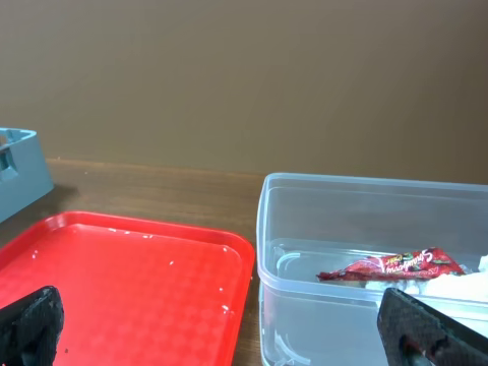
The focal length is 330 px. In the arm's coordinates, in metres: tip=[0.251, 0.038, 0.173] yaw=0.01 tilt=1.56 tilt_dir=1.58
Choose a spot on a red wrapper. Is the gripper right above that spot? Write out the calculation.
Red wrapper: pixel (421, 264)
Going straight down, the gripper lands: below the picture
Offset right in the picture ≈ 0.211 m
Offset up in the picture ≈ 0.205 m
Picture right, in the arm's axes = (cos(yaw), sin(yaw)) = (cos(0.01), sin(0.01)) = (1.000, 0.010)
Picture up, in the arm's axes = (-sin(yaw), cos(yaw)) = (-0.010, 1.000)
Move = offset right · picture right + offset up · picture up = 0.211 · (1.000, 0.010) + 0.205 · (-0.010, 1.000) = (0.209, 0.207) m
Goal = tip + move = (0.251, 0.038) + (0.209, 0.207) = (0.460, 0.245) m
Length of the move = √(0.209² + 0.207²) = 0.294 m
Lined up (within 0.02 m)? 0.294 ≥ 0.02, so no
